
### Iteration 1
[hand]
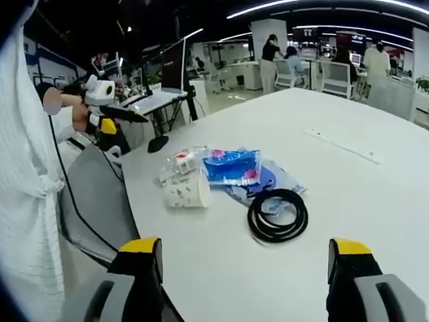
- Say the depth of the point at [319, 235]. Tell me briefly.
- Maybe 23.4 cm.
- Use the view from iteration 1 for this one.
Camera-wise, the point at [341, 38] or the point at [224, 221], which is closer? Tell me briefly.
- the point at [224, 221]

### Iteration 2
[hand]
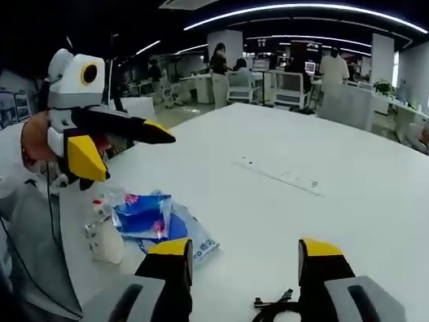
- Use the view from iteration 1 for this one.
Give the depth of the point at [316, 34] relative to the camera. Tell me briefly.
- Depth: 225.4 cm.

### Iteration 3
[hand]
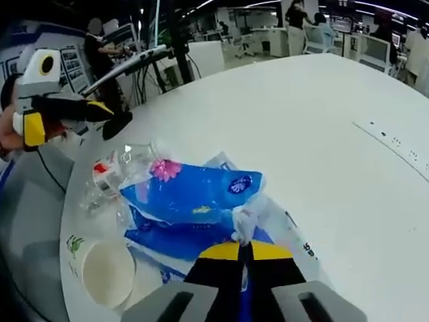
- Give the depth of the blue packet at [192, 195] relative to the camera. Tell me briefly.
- About 15.8 cm from the camera.
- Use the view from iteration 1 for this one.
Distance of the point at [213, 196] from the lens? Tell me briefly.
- The camera is 37.6 cm from the point at [213, 196].
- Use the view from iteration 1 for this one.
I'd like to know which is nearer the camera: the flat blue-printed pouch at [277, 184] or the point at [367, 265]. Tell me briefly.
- That's the point at [367, 265].
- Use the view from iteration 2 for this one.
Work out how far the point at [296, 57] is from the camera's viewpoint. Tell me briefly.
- I'd say 222.5 cm.
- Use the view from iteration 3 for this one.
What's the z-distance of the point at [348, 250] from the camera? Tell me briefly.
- It's 10.6 cm away.
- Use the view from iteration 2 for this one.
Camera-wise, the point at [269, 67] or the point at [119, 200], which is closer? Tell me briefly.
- The point at [119, 200].
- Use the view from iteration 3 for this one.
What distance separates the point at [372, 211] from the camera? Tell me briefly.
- Close to 12.0 cm.
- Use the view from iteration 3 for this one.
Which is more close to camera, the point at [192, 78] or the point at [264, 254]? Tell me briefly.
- It looks like the point at [264, 254] is nearer.
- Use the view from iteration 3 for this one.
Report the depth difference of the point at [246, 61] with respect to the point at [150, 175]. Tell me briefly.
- About 318.6 cm further away.
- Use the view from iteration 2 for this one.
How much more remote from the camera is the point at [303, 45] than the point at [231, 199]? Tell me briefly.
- 195.8 cm behind.
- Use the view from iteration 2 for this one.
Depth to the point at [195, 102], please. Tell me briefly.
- It's roughly 465.3 cm from the lens.
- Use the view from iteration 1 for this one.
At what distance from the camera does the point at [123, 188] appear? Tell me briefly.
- I'd say 51.2 cm.
